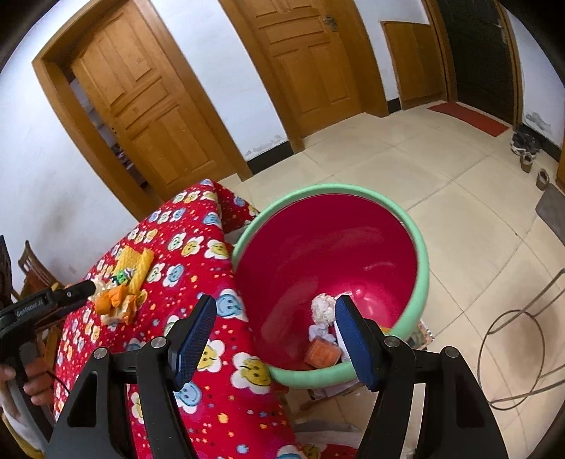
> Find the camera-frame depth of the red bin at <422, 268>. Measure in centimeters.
15.5 centimeters
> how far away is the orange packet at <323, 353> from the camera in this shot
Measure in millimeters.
318 millimeters
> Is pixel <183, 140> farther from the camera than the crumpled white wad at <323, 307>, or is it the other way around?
pixel <183, 140>
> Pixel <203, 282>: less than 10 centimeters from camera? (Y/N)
N
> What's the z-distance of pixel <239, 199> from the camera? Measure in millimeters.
515 millimeters
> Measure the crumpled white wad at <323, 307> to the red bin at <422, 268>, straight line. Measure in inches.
10.4 inches
